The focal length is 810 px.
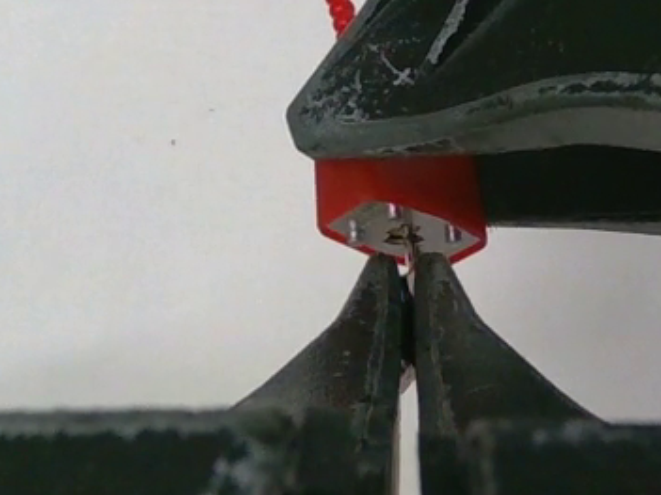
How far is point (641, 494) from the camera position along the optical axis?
0.032 meters

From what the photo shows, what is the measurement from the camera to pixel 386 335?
0.104 meters

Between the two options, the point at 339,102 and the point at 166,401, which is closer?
the point at 339,102

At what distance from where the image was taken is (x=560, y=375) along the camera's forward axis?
47.7 centimetres

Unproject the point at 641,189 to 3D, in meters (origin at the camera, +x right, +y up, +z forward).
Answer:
(0.054, 0.010, 0.136)

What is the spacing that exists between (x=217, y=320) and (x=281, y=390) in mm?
287

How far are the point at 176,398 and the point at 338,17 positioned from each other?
23.8cm

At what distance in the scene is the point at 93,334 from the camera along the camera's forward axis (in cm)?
34.8

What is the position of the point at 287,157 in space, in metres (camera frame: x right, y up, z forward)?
(-0.020, 0.043, 0.382)

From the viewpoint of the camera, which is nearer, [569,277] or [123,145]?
[123,145]

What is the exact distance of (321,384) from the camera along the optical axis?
8.9 centimetres

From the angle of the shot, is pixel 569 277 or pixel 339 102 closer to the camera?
pixel 339 102

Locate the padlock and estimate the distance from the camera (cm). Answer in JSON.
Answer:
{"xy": [398, 204], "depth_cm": 14.3}

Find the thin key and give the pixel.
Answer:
[413,255]

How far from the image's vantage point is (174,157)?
0.357 metres

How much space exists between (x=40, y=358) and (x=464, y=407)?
0.290 metres

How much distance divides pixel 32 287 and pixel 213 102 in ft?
0.349

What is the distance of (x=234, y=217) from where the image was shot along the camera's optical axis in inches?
14.66

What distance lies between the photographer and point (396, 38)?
0.135 meters
